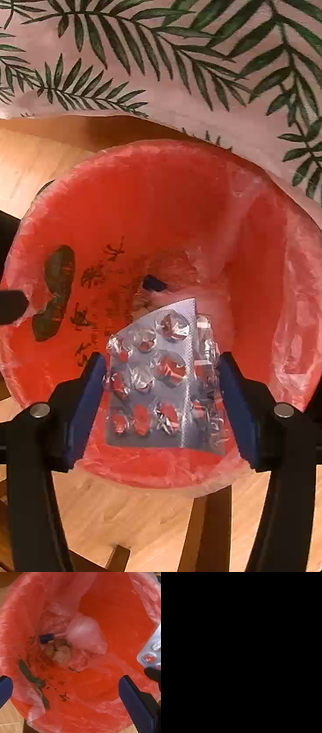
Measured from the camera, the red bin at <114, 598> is 310 mm away.
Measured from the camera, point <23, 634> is 268 mm away.
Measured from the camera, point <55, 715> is 263 mm away.
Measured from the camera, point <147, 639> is 299 mm away.
